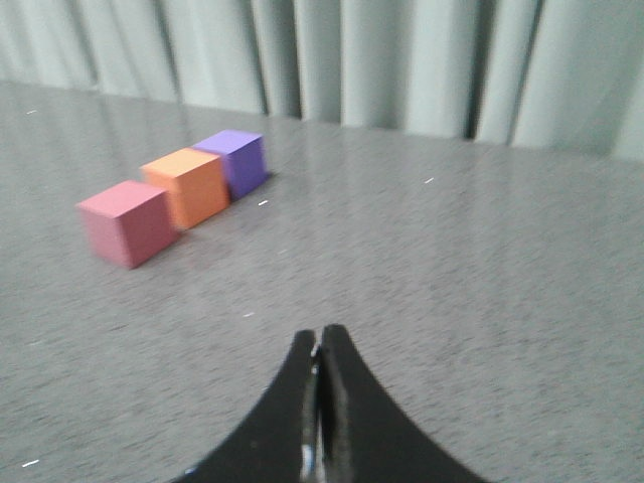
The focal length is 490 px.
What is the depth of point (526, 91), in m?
0.624
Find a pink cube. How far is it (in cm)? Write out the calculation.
Pixel: (126, 218)
Endpoints: (89, 243), (167, 205)
Size in pixels = √((167 − 89)² + (243 − 205)²) = 87 px
True size ≈ 8.6 cm
Depth = focal length × true size ÷ size in pixels = 490 × 8.6 ÷ 87 = 48.4 cm
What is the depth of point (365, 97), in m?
0.756
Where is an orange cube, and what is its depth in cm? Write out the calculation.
Pixel: (191, 173)
Endpoints: (175, 152), (205, 219)
Size in pixels = √((205 − 175)² + (219 − 152)²) = 73 px
True size ≈ 8.4 cm
Depth = focal length × true size ÷ size in pixels = 490 × 8.4 ÷ 73 = 56.4 cm
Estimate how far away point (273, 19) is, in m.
0.784
